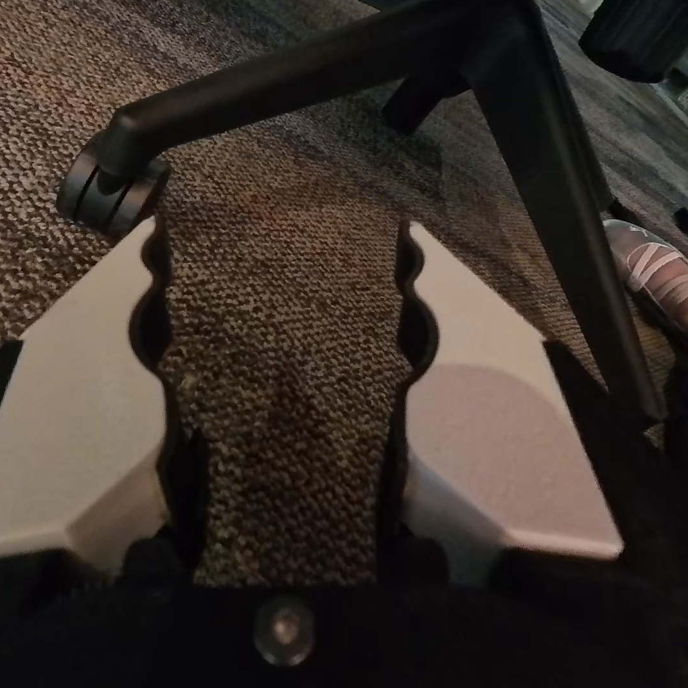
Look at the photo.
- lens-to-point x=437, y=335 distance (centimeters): 9.7
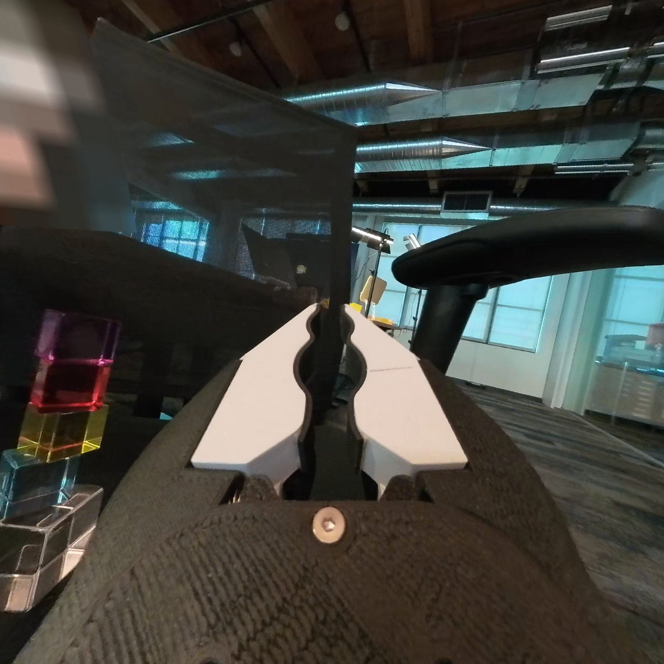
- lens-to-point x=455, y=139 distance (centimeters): 307.4
